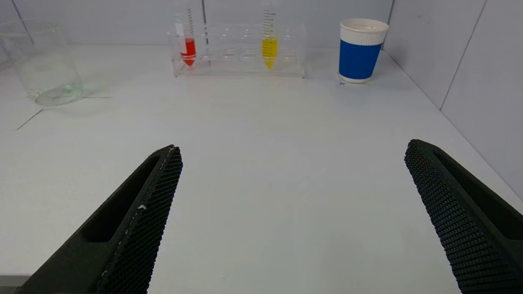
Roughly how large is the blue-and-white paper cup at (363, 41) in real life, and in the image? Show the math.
Actual size ≈ 11.0 cm
Edge pixels: (361, 82), (365, 19)
Size in the image = √((365 − 361)² + (82 − 19)²) = 63 px
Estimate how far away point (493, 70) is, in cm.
34.6
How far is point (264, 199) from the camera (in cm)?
30.0
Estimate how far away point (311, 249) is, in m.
0.254
